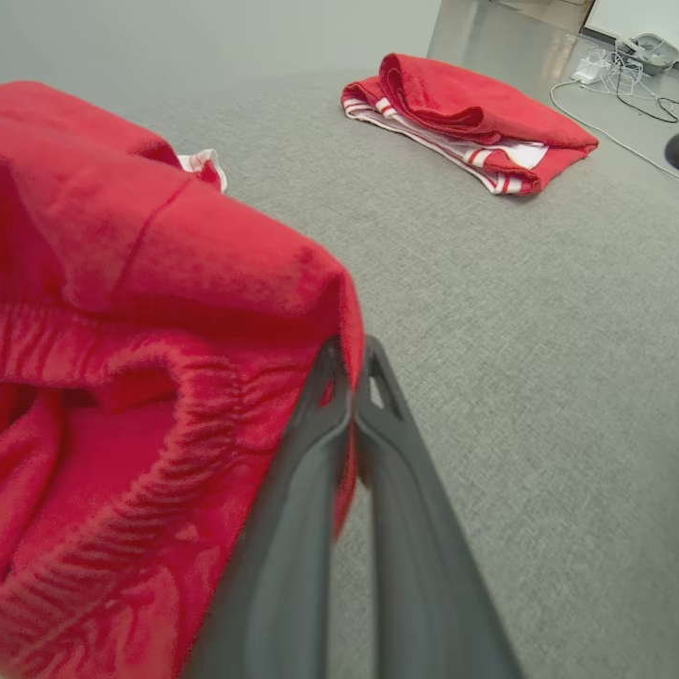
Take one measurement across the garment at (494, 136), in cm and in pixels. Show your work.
Real span ≈ 16.7 cm
Opposite edges: (378, 75), (561, 171)
Apparent span = √((561 - 378)² + (171 - 75)²) = 207 px
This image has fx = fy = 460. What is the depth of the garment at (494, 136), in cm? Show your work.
Depth = focal length × real span / apparent span = 460 × 16.7 / 207 = 37.1 cm
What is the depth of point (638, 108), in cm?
212.0
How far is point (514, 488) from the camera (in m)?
0.166
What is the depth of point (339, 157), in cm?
31.0
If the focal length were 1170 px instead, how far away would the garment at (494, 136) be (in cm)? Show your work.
Depth = focal length × real span / apparent span = 1170 × 16.7 / 207 = 94.4 cm
